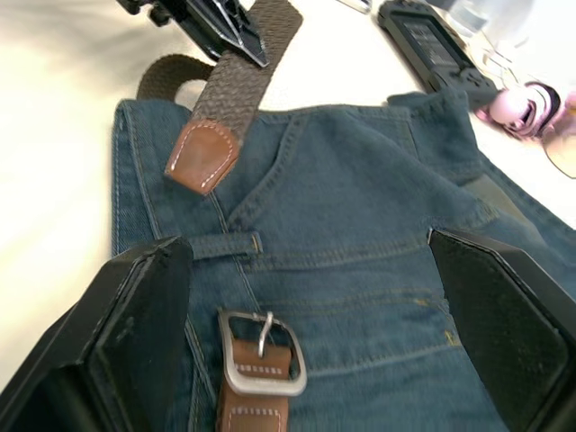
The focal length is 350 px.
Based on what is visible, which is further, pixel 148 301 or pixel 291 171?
pixel 291 171

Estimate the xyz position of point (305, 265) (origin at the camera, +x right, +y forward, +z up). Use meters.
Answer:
(0.011, 0.227, -0.034)

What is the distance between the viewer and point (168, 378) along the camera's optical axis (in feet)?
0.247

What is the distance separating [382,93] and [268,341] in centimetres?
34.1

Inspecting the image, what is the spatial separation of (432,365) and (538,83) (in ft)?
1.563

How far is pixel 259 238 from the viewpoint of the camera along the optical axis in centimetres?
22.5

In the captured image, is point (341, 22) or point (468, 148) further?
point (341, 22)

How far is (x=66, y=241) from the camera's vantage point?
0.640 ft

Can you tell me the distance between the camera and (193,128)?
189mm

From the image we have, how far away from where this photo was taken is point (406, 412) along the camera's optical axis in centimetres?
19.6

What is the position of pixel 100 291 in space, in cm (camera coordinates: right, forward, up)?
(-3.5, 6.4, -1.5)

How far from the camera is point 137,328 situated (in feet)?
0.210

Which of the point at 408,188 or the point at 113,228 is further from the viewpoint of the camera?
the point at 408,188

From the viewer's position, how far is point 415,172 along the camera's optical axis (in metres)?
0.316

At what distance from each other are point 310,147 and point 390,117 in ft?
0.363

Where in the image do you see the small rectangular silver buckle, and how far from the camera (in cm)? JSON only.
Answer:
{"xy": [263, 354], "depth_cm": 17.5}

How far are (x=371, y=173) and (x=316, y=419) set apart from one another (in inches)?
7.80

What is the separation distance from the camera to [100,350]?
56 mm
